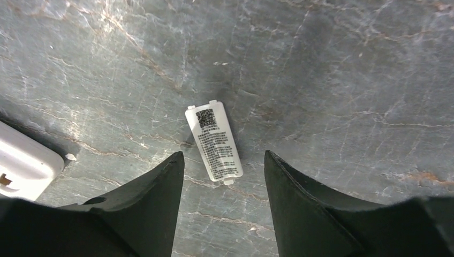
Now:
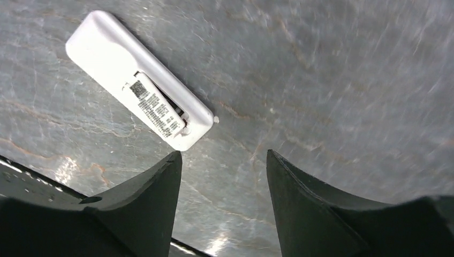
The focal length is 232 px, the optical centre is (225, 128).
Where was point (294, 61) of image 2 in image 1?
[154, 79]
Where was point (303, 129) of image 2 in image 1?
[196, 166]
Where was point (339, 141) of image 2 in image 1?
[250, 178]
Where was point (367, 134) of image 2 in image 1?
hidden
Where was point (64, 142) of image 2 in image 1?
out of view
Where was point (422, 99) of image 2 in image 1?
[373, 125]
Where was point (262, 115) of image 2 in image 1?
[131, 151]
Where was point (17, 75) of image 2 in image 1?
out of view
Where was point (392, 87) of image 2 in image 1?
[324, 110]
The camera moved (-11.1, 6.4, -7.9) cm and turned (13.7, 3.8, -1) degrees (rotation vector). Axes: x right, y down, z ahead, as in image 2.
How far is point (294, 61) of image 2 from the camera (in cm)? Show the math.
Match in image 1: (154, 79)
Lens distortion: small
Corrected for the turn = (154, 79) rotated by (-13.7, -3.8, 1) degrees = (139, 133)
Shift in x = 139 - 294 = -155 px
Pixels from centre = 139 - 225 = -86 px
Depth = (focal length * move right - pixels from centre * move ahead) / shift = (232 * (-11.1) - (-86) * (-7.9)) / (-155) = (-2575.2 - 679.4) / (-155) = -3254.6 / (-155) = 21.0 cm
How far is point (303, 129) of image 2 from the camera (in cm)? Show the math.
Match in image 1: (196, 166)
Lens distortion: small
Corrected for the turn = (196, 166) rotated by (-13.7, -3.8, 1) degrees = (176, 227)
Shift in x = 176 - 303 = -127 px
Pixels from centre = 176 - 225 = -49 px
Depth = (focal length * move right - pixels from centre * move ahead) / shift = (232 * (-11.1) - (-49) * (-7.9)) / (-127) = (-2575.2 - 387.1) / (-127) = -2962.3 / (-127) = 23.3 cm
